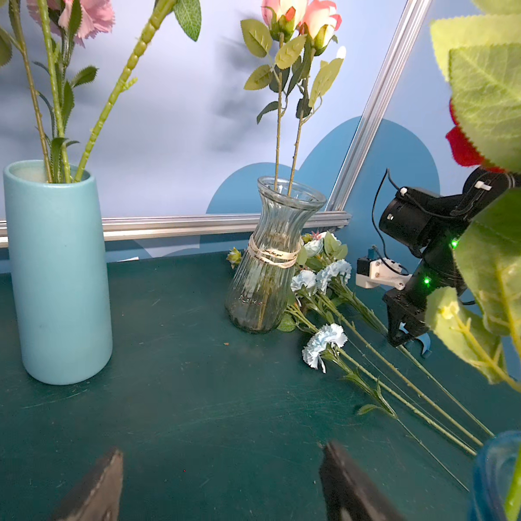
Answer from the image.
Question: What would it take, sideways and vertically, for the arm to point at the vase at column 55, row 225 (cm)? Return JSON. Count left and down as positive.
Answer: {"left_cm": 13.7, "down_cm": -1.7}

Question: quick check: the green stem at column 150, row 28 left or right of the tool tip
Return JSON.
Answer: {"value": "left"}

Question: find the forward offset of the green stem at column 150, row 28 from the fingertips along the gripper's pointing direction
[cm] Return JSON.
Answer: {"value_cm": 16.6}

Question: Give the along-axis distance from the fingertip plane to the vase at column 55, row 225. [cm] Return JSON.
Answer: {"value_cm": 17.1}

